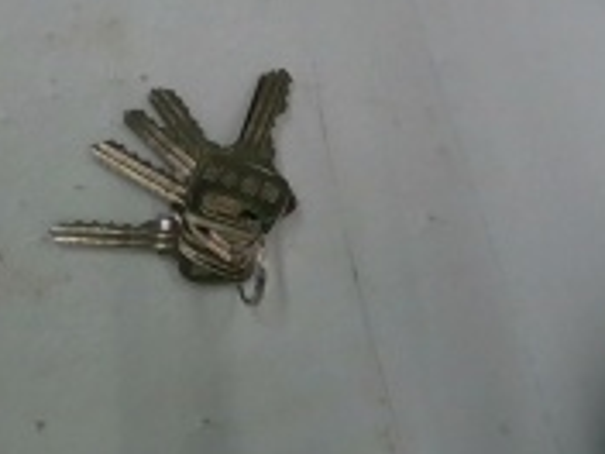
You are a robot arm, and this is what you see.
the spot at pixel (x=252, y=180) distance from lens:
19.0 centimetres
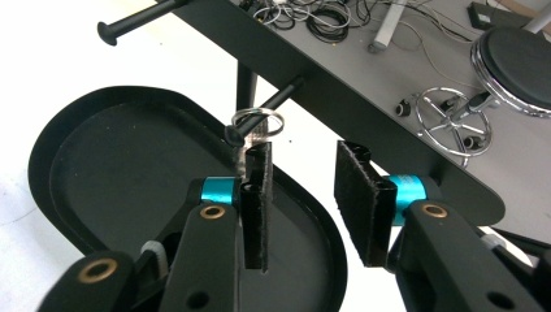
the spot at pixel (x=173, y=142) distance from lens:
28.9 centimetres
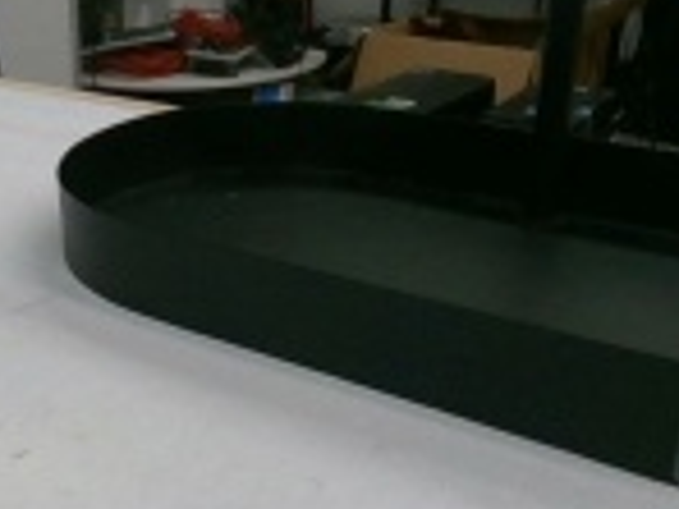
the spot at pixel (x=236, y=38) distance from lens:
304.1 centimetres
